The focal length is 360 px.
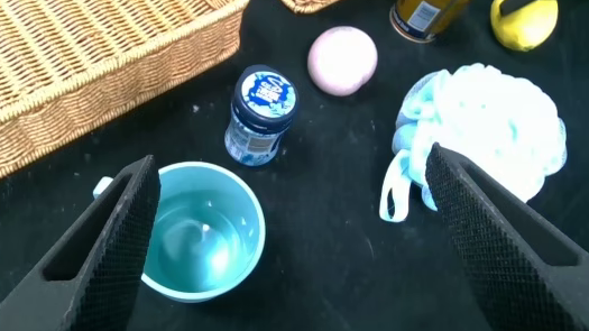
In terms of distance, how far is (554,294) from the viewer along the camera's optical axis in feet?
0.237

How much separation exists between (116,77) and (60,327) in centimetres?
25.0

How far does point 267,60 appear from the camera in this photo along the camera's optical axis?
37.8 cm

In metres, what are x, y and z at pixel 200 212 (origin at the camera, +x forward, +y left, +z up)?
(0.274, 0.073, -0.036)

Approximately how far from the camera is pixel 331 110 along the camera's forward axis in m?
0.372

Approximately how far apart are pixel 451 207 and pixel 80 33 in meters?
0.353

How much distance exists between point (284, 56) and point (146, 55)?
15.5 centimetres

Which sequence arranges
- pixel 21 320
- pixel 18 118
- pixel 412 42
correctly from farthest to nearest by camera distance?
1. pixel 412 42
2. pixel 18 118
3. pixel 21 320

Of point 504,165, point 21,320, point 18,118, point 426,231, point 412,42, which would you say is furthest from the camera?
point 412,42

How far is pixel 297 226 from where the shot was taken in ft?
1.024

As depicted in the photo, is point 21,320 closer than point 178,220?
Yes

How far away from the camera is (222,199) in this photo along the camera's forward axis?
248 millimetres

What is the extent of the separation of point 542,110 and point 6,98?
1.430ft

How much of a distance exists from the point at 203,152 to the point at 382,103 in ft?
0.642

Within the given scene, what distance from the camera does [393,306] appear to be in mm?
305

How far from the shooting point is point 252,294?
278mm

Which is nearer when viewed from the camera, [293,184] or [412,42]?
[293,184]

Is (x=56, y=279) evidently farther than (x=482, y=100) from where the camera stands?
No

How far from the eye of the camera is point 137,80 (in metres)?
0.289

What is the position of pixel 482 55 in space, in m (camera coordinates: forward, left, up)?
(0.466, -0.230, 0.134)

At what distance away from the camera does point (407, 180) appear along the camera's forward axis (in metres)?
0.332

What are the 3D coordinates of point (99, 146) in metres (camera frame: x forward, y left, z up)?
(0.294, 0.165, 0.016)

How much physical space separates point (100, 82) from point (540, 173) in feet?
1.137
